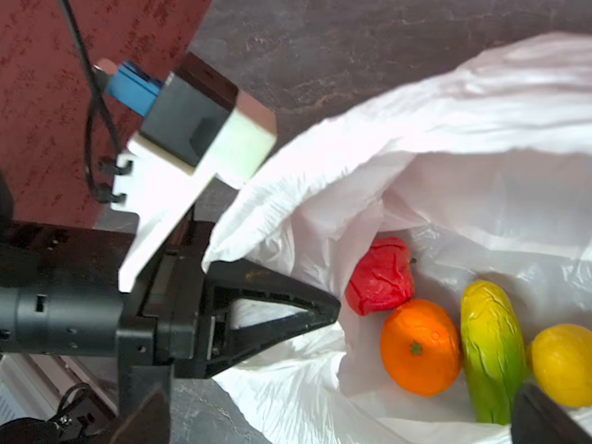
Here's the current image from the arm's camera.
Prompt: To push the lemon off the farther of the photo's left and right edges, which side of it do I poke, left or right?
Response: Right

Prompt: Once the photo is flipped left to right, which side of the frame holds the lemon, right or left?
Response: Left

